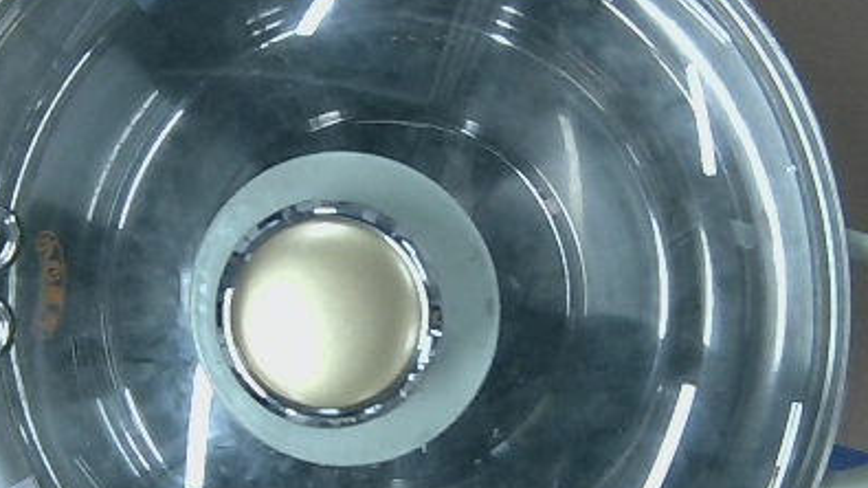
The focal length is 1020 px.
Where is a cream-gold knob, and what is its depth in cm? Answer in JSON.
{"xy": [328, 306], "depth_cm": 19.8}
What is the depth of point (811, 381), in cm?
25.6
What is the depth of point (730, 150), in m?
0.26
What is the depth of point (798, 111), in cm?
25.2
